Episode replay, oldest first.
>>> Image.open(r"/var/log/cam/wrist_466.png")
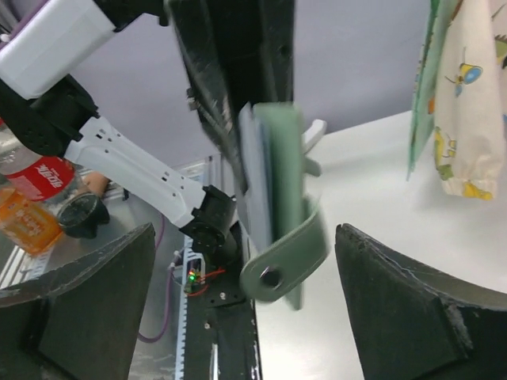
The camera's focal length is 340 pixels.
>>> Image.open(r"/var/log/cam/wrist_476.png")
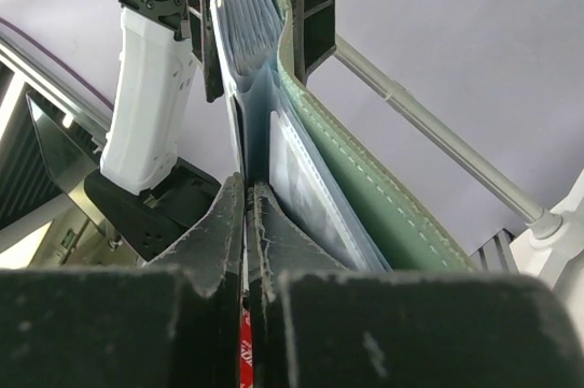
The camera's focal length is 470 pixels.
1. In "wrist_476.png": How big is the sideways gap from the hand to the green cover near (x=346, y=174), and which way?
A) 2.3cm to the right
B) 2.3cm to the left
A
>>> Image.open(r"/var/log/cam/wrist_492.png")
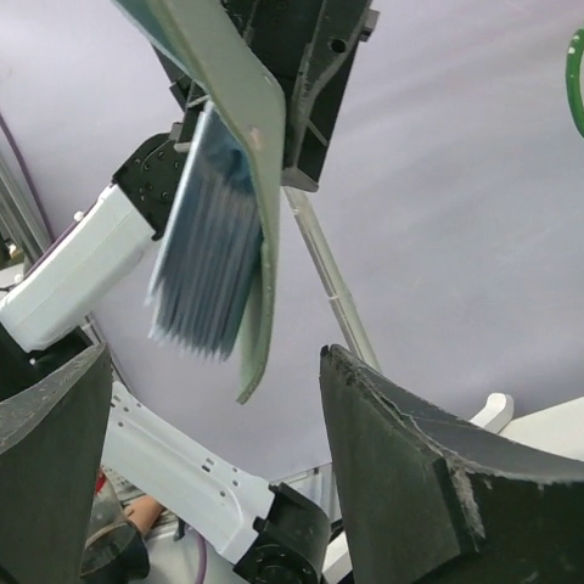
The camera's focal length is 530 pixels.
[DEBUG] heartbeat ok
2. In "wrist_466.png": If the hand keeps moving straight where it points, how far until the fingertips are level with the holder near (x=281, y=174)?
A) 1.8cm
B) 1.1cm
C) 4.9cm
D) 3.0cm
D
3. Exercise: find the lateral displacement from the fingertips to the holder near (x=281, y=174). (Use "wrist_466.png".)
1.8cm to the right
